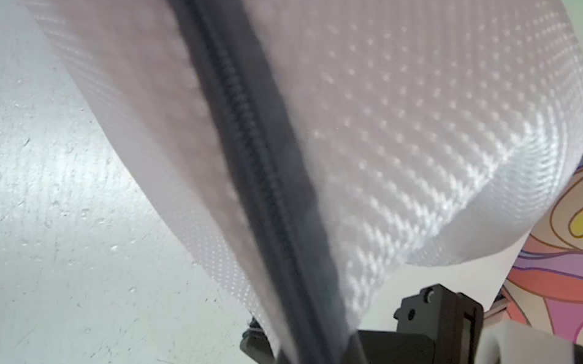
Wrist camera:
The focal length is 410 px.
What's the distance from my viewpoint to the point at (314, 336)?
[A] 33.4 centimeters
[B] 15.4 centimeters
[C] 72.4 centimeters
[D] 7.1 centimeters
D

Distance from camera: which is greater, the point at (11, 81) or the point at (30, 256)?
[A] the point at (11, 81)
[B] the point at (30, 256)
B

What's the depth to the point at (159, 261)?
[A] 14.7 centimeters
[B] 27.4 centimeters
B

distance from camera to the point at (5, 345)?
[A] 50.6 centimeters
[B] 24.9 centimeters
B

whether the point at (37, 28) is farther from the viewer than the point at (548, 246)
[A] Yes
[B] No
B

